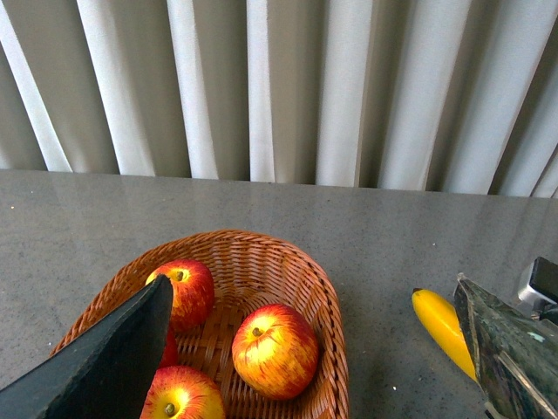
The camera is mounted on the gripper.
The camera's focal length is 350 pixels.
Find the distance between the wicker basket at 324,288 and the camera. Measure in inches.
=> 13.4
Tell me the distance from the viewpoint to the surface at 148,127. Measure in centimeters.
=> 64.3
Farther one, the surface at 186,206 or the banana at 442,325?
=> surface at 186,206
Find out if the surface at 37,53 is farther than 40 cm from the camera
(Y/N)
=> Y
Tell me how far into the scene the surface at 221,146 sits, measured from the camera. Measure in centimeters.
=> 65.5
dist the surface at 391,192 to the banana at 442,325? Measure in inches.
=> 13.8
